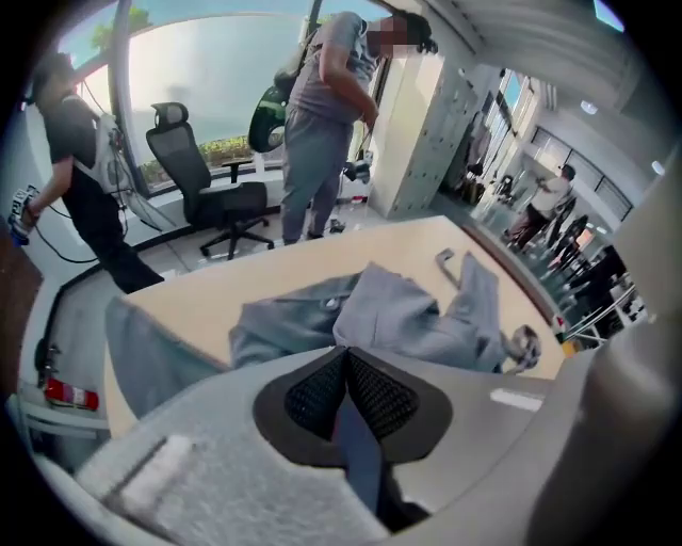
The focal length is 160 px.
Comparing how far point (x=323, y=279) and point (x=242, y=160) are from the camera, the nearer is point (x=323, y=279).
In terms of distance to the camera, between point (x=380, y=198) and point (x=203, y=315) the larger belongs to point (x=380, y=198).
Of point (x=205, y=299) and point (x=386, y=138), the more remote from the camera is point (x=386, y=138).
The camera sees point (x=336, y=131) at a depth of 62.5 centimeters.
